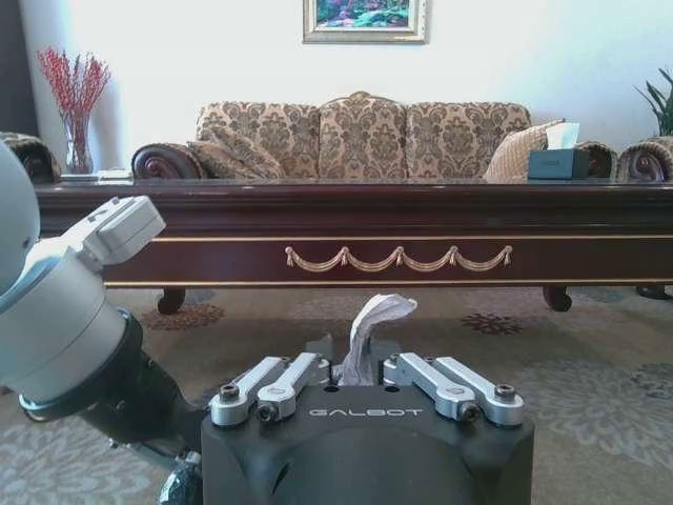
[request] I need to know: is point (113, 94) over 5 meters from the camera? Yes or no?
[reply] No
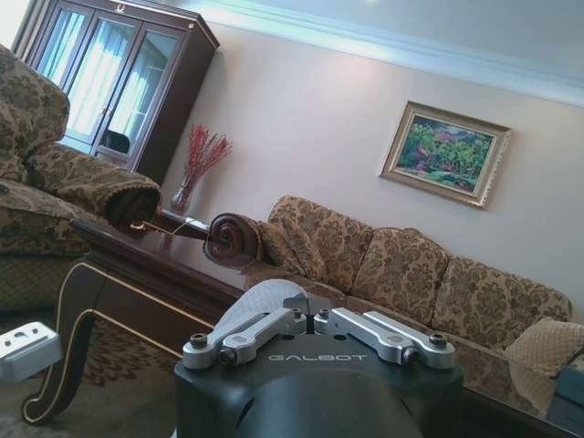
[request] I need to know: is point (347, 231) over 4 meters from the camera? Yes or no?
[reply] No
